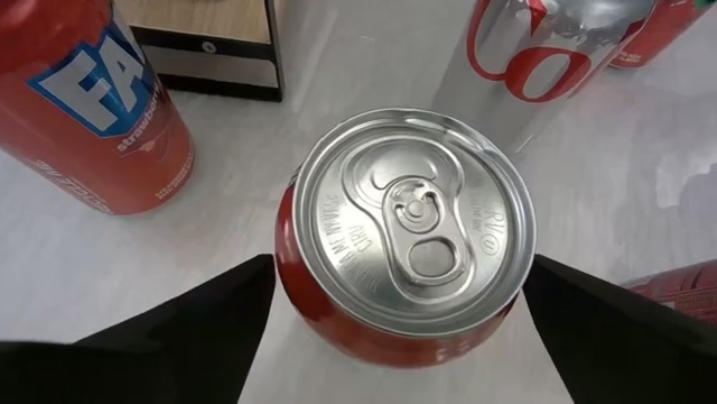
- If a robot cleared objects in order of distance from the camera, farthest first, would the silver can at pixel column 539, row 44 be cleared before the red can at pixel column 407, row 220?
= yes
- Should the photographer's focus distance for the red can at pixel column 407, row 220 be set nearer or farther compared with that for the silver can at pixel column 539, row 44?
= nearer
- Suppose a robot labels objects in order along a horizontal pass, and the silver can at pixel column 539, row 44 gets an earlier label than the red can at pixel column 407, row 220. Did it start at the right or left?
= right
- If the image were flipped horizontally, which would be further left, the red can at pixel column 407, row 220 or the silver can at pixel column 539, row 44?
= the silver can
